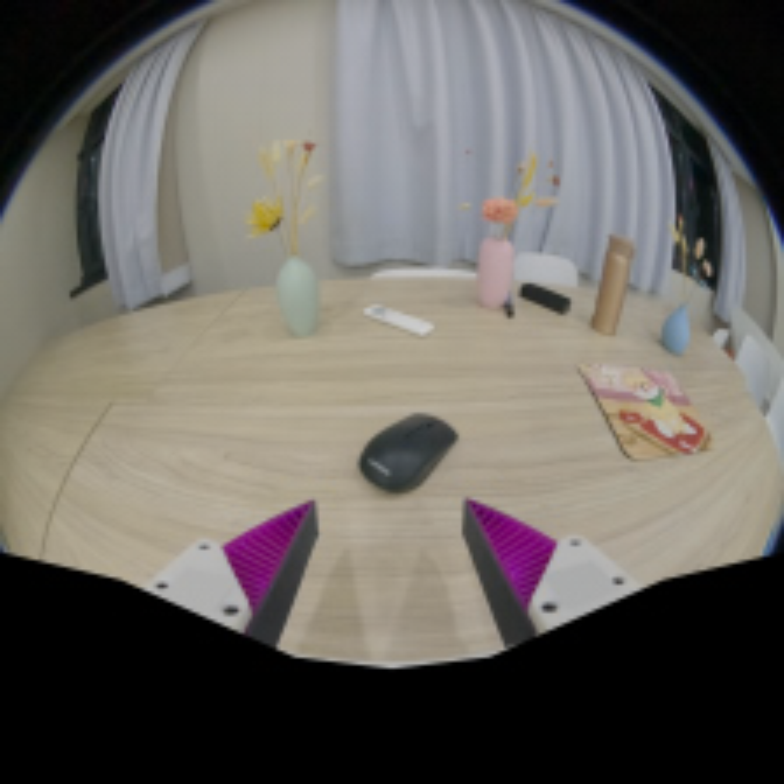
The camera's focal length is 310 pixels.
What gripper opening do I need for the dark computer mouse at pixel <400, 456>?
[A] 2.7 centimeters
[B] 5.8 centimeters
[B]
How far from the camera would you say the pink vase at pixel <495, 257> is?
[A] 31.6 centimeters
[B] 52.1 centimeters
[B]
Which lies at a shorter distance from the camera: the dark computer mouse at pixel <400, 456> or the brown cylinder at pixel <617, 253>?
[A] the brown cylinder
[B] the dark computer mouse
[B]
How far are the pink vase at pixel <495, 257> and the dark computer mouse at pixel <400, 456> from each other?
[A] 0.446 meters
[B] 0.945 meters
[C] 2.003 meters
[A]
